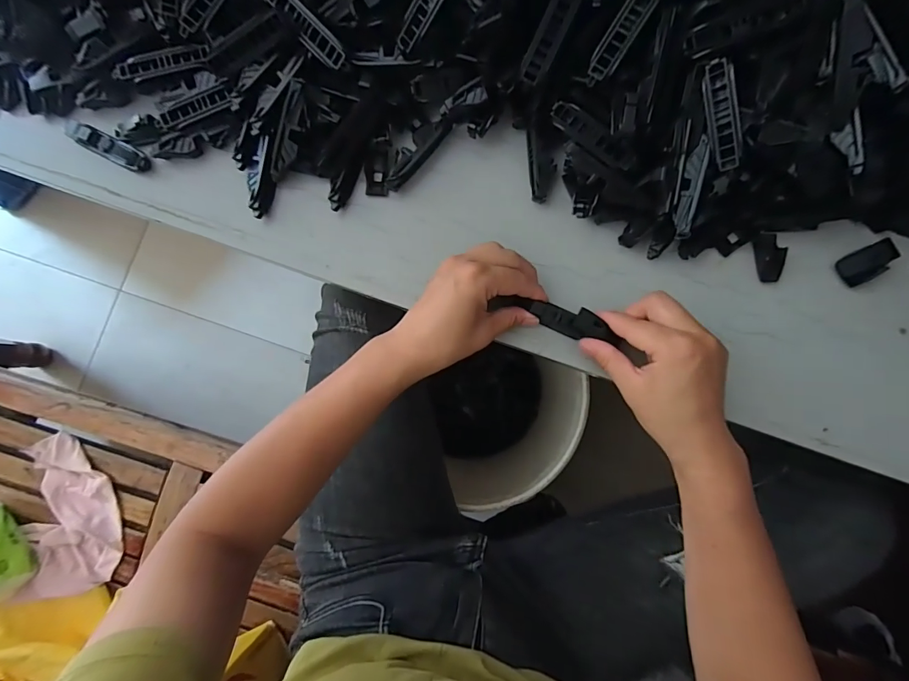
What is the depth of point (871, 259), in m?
0.327
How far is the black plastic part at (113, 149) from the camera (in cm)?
35.1
